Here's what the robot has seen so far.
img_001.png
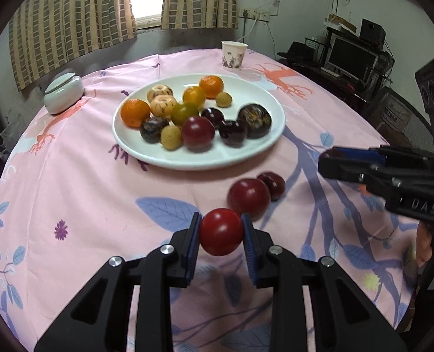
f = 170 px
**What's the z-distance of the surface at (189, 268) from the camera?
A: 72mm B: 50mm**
A

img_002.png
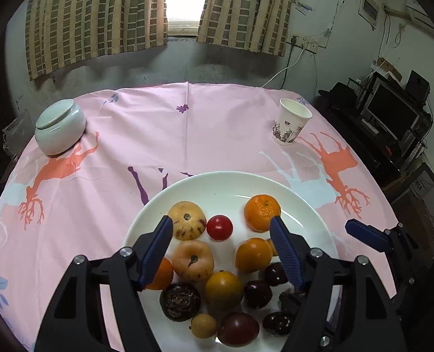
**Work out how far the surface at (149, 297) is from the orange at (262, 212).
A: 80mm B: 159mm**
B

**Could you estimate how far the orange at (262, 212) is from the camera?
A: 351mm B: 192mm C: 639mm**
B

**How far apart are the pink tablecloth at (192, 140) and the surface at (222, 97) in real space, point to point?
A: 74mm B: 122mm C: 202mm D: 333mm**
C

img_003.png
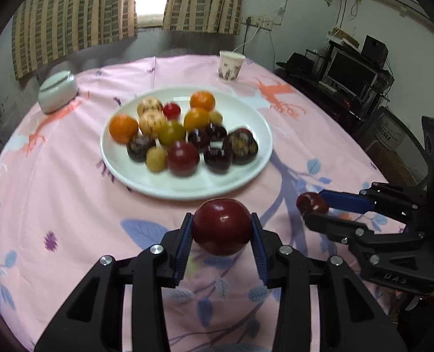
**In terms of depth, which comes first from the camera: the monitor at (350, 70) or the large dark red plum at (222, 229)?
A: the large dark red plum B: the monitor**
A

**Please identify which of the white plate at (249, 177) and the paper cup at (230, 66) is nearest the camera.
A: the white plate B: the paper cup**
A

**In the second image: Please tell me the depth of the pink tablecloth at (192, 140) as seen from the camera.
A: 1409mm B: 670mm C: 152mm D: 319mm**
D

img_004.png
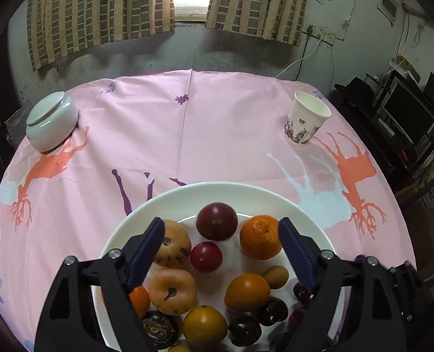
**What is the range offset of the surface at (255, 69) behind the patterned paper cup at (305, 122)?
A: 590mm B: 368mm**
A

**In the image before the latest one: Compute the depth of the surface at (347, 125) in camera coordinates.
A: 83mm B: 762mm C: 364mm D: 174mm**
B

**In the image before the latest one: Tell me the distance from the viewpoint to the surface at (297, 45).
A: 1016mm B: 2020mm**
A

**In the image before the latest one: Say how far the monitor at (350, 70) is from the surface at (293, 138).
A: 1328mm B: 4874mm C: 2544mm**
A

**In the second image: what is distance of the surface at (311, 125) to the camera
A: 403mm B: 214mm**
A

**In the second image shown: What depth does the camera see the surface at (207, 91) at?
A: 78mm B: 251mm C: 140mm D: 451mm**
D

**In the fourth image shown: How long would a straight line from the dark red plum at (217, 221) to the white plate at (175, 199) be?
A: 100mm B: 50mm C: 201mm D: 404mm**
B

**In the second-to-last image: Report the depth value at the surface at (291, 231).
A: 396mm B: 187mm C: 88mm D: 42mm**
B

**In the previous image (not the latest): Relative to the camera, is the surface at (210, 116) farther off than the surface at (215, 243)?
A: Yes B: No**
A

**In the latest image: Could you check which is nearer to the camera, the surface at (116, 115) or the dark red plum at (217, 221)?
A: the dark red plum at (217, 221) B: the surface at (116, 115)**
A

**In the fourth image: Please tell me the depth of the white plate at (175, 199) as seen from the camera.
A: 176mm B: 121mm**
A

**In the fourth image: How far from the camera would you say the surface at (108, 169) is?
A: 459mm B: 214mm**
B

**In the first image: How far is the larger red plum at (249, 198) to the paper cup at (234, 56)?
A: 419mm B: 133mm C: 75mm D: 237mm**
A

